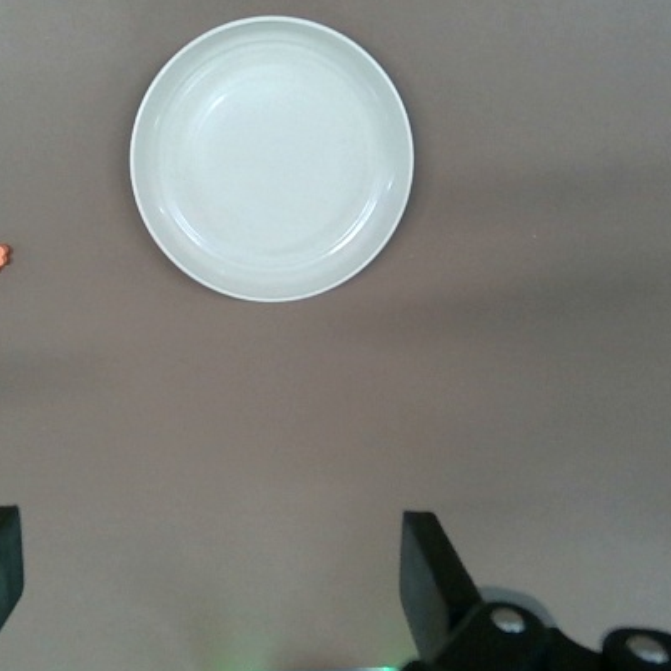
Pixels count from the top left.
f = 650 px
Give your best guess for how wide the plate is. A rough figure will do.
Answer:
20 centimetres
